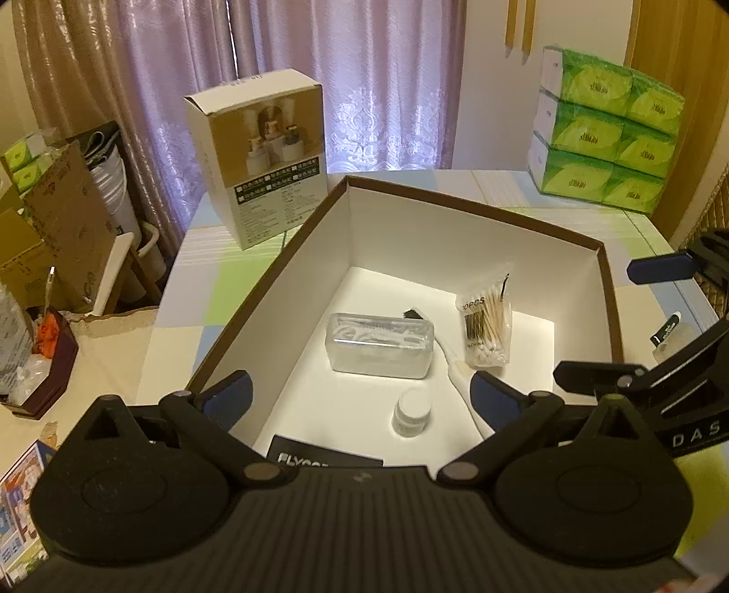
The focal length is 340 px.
Is the brown-rimmed cardboard box at (608, 292) set back farther from the camera than the surface at (384, 163)? True or false? Answer: false
In this picture, how far from the camera is the upright product carton at (259, 150)? Roughly is fine. Answer: 335 mm
Roughly how much farther back than the surface at (346, 568) is the surface at (130, 215)? Roughly is fine. Answer: 1119 mm
Who's farther from the camera here, the small white-capped jar at (412, 413) or the surface at (212, 184)? Answer: the surface at (212, 184)
